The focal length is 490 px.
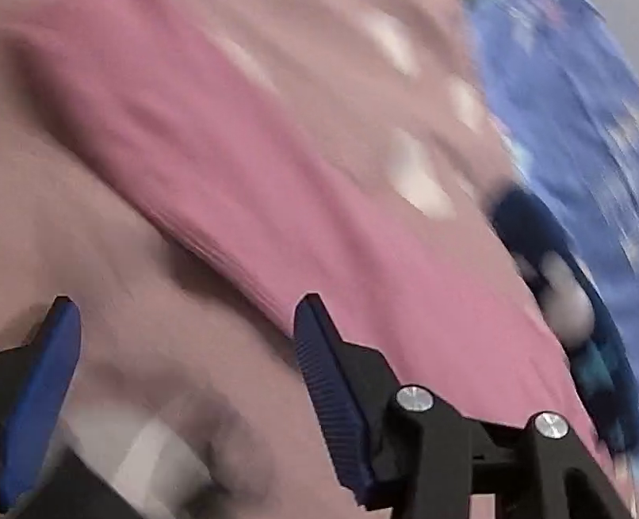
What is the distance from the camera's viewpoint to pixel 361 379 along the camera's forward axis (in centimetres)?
9.4

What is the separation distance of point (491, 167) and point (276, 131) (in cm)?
42.8

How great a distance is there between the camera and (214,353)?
5.54 inches

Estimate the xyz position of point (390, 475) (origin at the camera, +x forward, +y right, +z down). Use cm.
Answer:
(7.5, 1.3, 3.5)

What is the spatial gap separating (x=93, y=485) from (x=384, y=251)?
0.175m

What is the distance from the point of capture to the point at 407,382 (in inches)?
8.55

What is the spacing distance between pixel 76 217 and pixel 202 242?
4.0 centimetres

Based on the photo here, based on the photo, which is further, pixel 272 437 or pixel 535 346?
pixel 535 346

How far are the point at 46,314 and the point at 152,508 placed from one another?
0.057m

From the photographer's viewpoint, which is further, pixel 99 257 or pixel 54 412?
pixel 99 257

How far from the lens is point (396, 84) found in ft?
1.263

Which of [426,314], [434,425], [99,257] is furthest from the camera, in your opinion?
[426,314]

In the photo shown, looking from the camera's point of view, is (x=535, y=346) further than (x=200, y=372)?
Yes

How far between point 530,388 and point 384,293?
0.176 meters

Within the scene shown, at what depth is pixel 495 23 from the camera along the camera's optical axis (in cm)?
88.9

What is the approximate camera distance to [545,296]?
1.688 ft

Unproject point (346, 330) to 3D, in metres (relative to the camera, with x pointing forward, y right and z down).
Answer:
(0.199, 0.012, 0.029)

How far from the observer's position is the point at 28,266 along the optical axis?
10.1 centimetres

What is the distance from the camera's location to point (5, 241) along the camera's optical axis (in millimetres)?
96

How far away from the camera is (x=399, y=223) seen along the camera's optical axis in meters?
0.282

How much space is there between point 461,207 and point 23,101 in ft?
1.121

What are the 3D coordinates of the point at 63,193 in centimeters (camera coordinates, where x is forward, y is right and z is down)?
(11.0, -6.4, -1.6)

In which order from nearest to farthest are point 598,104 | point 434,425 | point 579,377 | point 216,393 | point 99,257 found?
point 434,425 < point 99,257 < point 216,393 < point 579,377 < point 598,104
